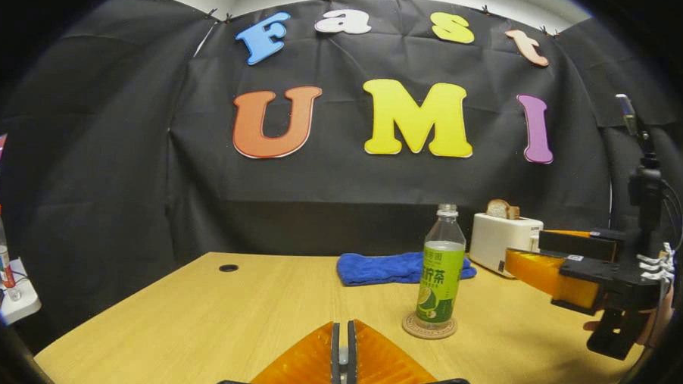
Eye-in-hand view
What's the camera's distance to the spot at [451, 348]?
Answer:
approximately 9.2in
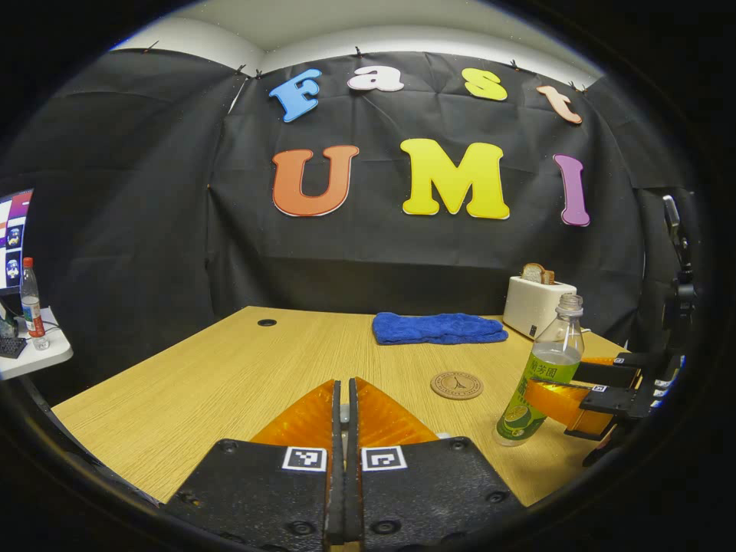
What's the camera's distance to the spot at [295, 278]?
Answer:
approximately 30.9in
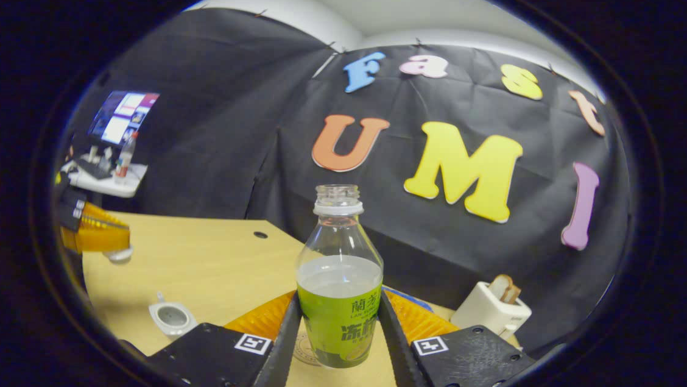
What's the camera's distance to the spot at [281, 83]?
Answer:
approximately 38.7in
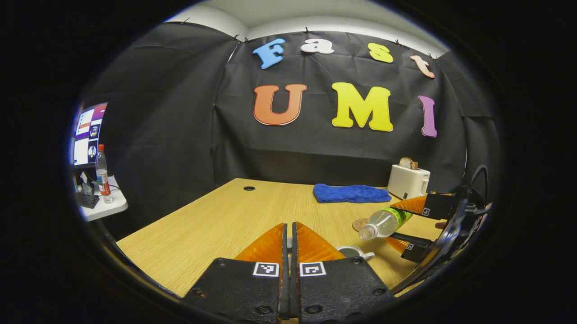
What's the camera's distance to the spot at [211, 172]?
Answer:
approximately 32.3in
